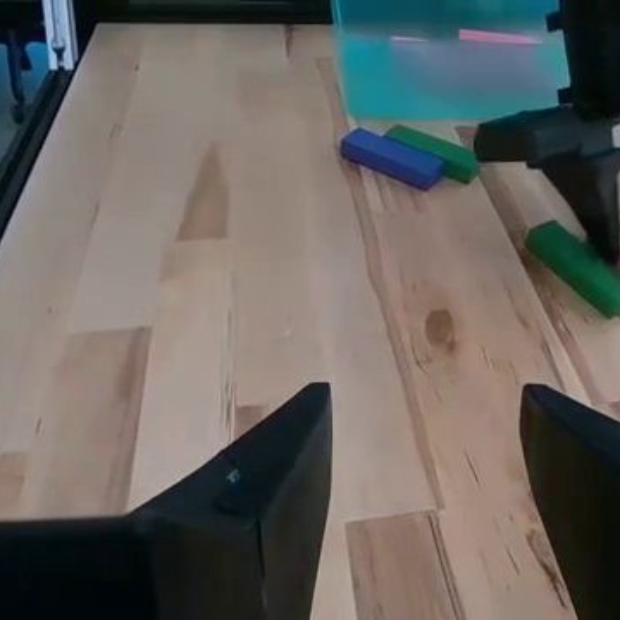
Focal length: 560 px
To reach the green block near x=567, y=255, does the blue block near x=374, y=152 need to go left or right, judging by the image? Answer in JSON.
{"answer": "right"}
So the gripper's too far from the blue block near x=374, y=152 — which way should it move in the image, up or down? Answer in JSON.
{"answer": "up"}
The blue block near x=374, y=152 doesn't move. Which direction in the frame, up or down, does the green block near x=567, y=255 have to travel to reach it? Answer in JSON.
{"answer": "up"}
